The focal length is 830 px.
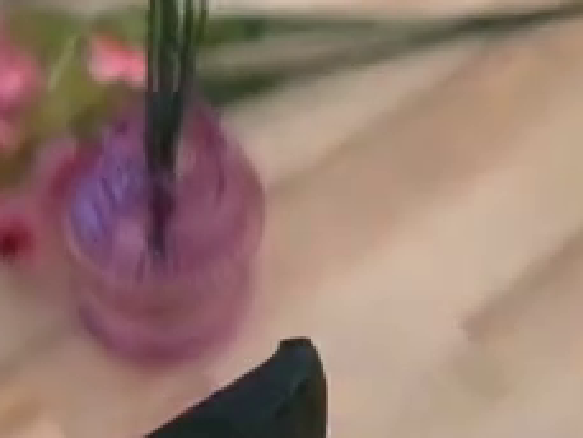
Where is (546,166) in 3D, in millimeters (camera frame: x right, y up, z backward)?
(124, 26, -388)

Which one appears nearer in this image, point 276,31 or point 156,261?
point 156,261

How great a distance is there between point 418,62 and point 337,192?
8.3 centimetres

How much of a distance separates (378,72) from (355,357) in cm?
13.9

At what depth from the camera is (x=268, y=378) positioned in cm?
9.5

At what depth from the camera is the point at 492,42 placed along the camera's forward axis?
1.353 feet

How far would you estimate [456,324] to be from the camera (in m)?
0.35

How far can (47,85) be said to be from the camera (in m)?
0.33

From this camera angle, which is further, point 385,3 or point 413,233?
point 385,3

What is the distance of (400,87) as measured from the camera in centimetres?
39.4

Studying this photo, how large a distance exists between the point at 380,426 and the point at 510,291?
86mm

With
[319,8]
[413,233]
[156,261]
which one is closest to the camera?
[156,261]

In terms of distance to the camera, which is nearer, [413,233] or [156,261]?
[156,261]

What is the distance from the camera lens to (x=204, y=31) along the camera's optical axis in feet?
1.25

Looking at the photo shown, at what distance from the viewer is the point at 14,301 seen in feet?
1.09

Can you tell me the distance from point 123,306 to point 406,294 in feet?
0.43

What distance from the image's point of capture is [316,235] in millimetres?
360

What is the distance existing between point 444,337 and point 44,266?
6.39 inches

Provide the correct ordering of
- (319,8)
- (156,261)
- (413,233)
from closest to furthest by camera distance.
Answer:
(156,261), (413,233), (319,8)

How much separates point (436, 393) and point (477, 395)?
1.8 centimetres

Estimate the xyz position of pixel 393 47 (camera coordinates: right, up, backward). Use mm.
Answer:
(51, 84, -402)

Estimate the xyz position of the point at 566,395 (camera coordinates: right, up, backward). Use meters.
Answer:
(0.121, -0.078, -0.346)

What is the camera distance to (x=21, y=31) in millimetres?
343
